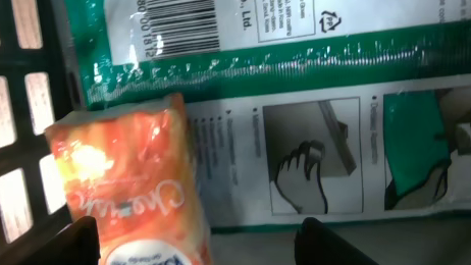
When the mint-green packet and the pale green crinkly plastic pouch at pixel <214, 16> are compared by distance to the fingertips, the closer is the pale green crinkly plastic pouch.
